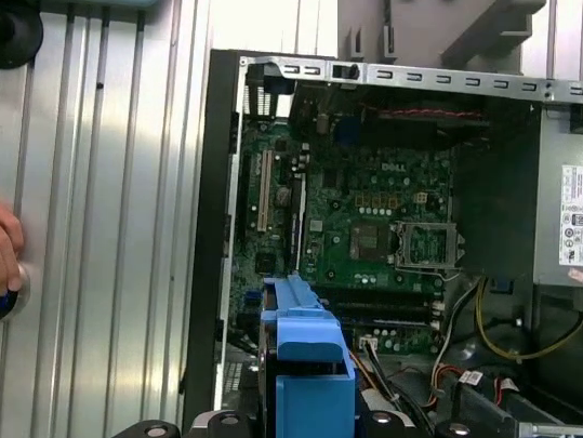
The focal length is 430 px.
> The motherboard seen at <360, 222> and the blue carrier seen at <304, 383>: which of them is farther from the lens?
Looks like the motherboard.
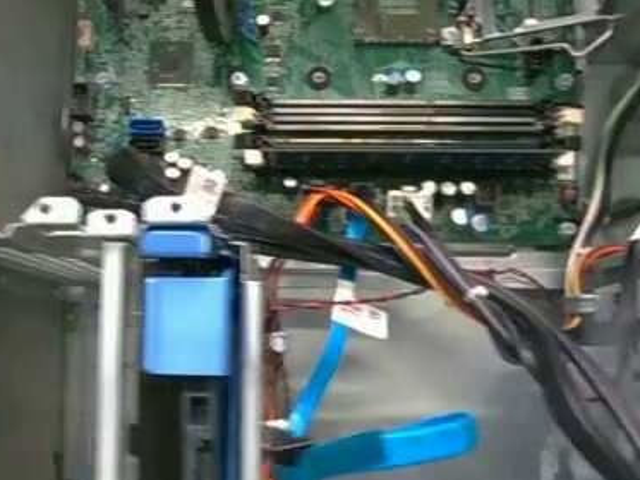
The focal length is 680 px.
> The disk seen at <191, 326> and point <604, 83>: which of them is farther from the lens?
Looks like point <604, 83>.
